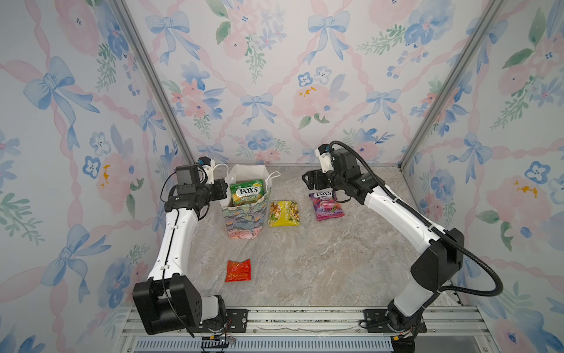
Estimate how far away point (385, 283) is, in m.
0.84
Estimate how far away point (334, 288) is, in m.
0.83
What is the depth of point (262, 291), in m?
0.82
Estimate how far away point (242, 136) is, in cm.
113.3
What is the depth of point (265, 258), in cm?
90.0
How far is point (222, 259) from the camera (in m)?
0.89
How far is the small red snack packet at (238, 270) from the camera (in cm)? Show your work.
Opposite edges: (226, 271), (250, 270)
True span ≈ 9.5 cm
Apparent span = √((250 − 226)² + (271 − 270)²) = 24 px
Focal length ≈ 220 px
Depth = focal length × true span ÷ apparent span = 220 × 9.5 ÷ 24 = 87.1 cm
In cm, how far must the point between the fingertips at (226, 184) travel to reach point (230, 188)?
2.4
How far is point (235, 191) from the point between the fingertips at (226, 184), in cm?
4.4
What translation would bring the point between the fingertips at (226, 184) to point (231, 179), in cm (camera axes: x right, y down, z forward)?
0.4, -2.2, 5.1
